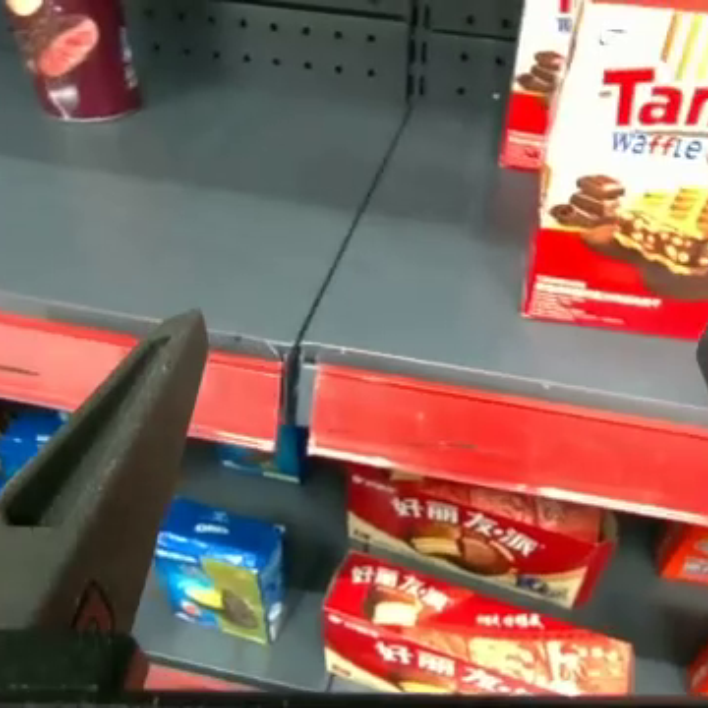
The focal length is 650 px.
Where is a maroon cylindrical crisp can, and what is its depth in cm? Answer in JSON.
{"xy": [75, 42], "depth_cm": 40.5}
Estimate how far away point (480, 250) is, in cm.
35.2
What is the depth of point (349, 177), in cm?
40.3
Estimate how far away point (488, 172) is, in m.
0.420
